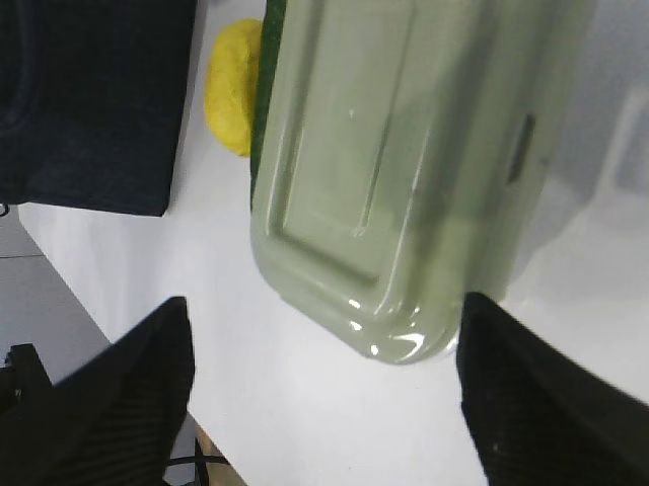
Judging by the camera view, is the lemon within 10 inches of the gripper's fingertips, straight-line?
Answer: yes
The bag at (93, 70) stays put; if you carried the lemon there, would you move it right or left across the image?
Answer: left
